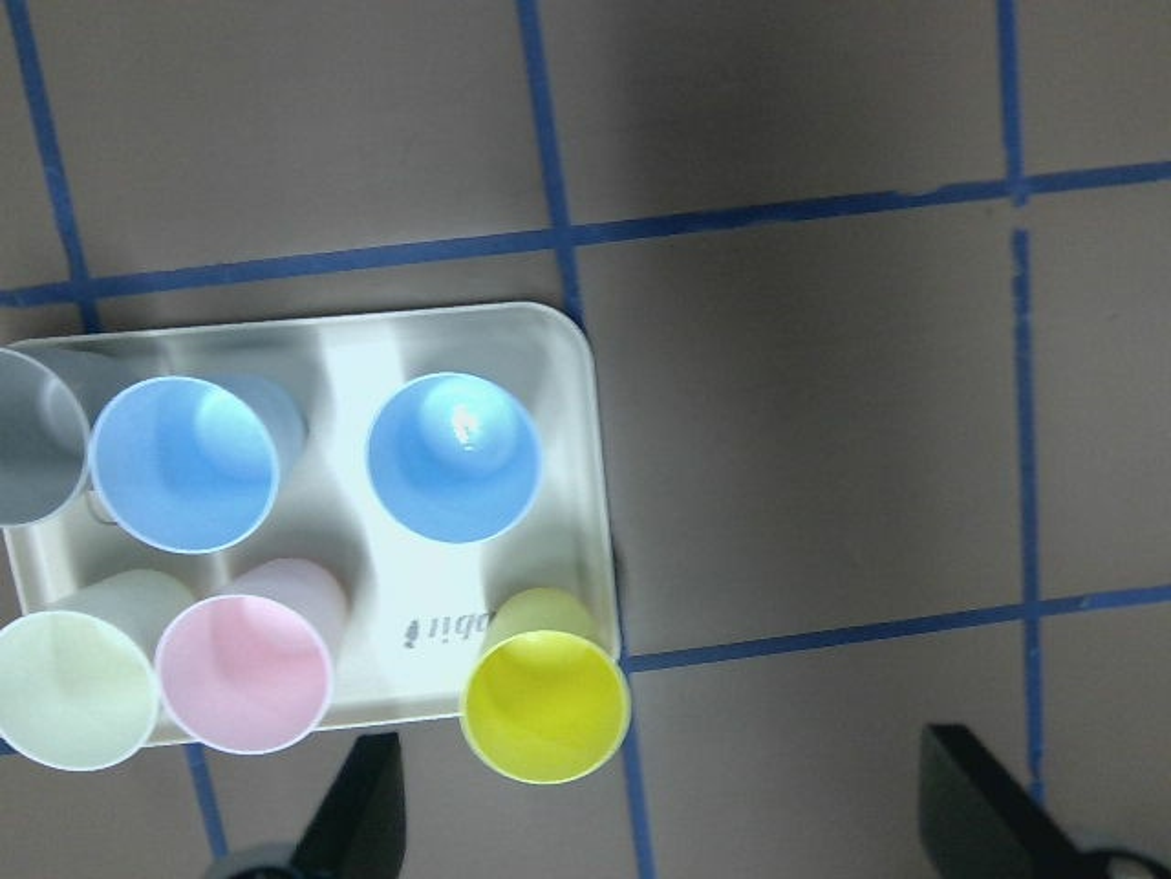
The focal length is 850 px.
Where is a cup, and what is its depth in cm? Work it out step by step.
Pixel: (546, 694)
Endpoints: (518, 779), (585, 608)
Span in the image = √((585 − 518)² + (779 − 608)²) = 184 px
True span ≈ 8.8 cm
Distance from the camera = focal length × true span / span in the image = 850 × 8.8 / 184 = 40.7 cm
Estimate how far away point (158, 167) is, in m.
0.415
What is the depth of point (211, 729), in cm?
38.2
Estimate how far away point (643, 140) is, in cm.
42.8
